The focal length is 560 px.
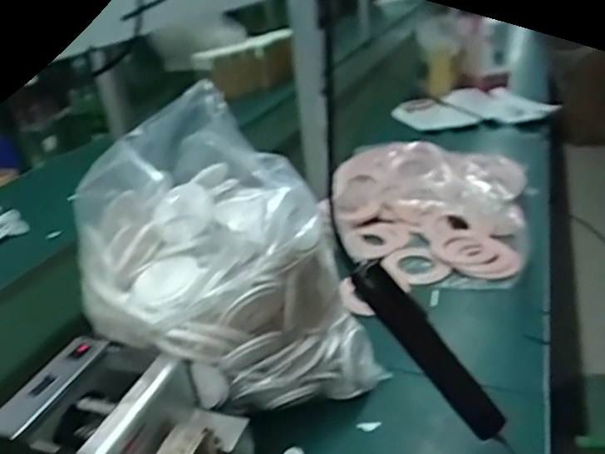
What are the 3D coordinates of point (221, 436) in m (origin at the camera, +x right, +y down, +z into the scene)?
(-0.075, 0.193, 0.518)

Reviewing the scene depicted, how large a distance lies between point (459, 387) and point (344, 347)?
0.13 m

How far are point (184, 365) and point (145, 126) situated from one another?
229 mm

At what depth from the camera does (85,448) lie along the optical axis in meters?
0.43

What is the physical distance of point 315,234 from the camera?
545 millimetres

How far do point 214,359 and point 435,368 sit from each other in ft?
0.69

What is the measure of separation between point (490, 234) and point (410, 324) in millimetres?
414

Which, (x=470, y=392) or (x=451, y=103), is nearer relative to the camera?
(x=470, y=392)

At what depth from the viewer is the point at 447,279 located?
0.84m

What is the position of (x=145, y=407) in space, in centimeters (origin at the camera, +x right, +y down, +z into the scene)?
(-13.0, 15.0, 46.6)

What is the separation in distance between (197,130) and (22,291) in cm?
53.7

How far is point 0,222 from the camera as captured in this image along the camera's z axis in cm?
116.6

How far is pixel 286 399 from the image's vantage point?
0.59m

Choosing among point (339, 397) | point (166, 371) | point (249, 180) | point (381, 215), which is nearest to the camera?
point (166, 371)

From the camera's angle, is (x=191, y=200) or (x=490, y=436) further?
(x=191, y=200)

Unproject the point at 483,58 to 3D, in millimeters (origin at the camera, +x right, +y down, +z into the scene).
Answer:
(521, -485, 1622)

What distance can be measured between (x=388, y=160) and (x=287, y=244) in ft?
2.15

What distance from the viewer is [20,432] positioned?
1.444ft

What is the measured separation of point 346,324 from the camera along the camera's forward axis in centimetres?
64.3

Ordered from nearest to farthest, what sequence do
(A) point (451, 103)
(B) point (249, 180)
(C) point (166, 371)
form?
1. (C) point (166, 371)
2. (B) point (249, 180)
3. (A) point (451, 103)

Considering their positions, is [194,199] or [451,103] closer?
[194,199]

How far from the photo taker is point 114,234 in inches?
22.45

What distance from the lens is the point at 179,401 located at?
1.713 feet
